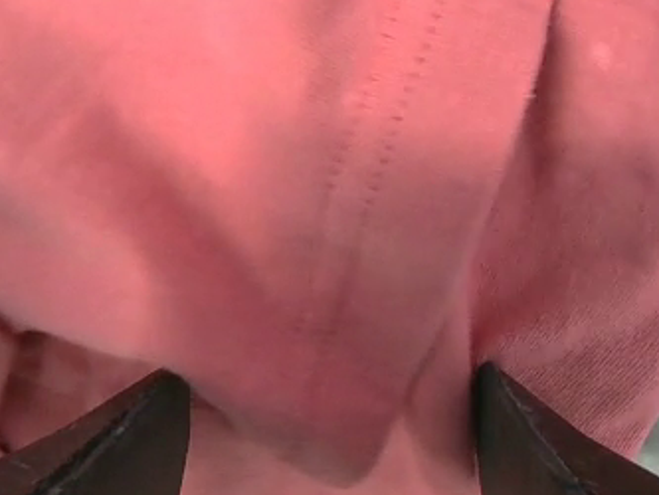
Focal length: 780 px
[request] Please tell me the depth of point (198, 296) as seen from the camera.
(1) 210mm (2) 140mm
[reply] (2) 140mm
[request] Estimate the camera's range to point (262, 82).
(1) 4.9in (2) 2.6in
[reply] (1) 4.9in
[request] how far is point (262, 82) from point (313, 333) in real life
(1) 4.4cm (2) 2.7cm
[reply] (1) 4.4cm
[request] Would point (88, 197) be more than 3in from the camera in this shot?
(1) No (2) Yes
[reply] (2) Yes
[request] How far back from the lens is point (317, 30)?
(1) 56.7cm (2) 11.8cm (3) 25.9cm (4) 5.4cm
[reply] (2) 11.8cm
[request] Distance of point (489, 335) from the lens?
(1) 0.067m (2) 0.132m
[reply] (2) 0.132m
